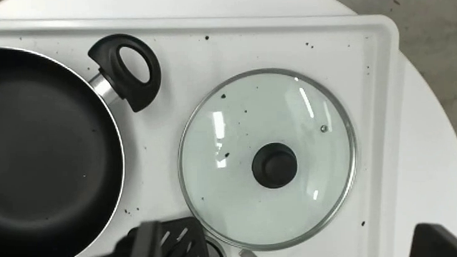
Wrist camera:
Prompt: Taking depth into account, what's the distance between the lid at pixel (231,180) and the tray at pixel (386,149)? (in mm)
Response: around 224 mm

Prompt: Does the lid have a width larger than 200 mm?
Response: yes

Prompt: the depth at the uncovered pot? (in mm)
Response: around 589 mm

